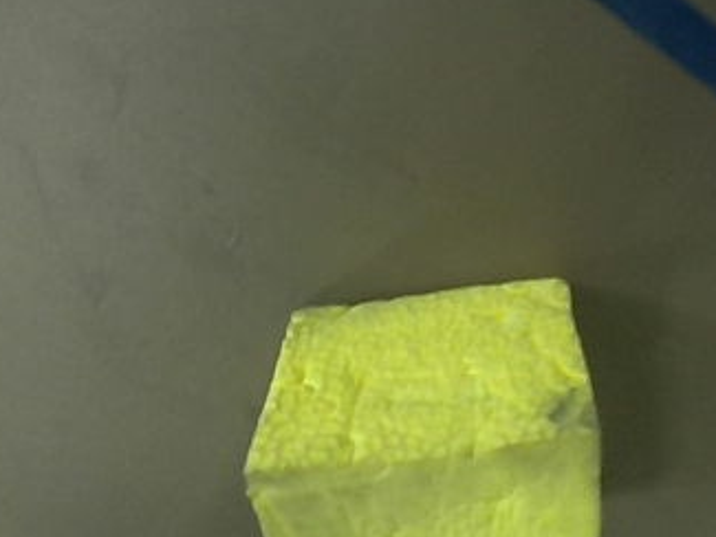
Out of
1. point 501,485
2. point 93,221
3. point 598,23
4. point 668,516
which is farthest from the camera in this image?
point 668,516

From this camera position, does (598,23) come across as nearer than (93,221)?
Yes

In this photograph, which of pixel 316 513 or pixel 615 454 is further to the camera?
pixel 615 454

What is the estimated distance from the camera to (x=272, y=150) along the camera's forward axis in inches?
8.13

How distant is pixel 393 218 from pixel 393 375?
0.037 meters

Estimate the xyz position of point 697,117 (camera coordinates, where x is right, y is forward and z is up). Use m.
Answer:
(0.066, 0.197, 0.030)

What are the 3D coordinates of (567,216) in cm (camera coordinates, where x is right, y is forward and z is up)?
(4.3, 20.8, 1.1)

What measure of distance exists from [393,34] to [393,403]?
0.228ft

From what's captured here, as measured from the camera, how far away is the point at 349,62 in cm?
19.8

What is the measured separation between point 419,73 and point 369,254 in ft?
0.129

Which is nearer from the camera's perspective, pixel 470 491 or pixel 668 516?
pixel 470 491

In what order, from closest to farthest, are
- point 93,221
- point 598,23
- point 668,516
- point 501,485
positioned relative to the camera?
point 501,485
point 598,23
point 93,221
point 668,516

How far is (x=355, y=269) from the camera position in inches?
8.51

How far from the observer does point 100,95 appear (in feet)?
0.670

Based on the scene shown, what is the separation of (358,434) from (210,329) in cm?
6.3

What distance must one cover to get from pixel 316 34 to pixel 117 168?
0.049 m

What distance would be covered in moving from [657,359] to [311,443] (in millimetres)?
89

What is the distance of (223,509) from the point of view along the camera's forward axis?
24.8 cm

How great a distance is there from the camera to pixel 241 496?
245mm

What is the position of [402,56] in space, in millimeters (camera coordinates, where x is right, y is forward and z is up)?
(9, 196, 40)

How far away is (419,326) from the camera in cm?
20.4

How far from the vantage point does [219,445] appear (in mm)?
239

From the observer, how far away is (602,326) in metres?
0.218
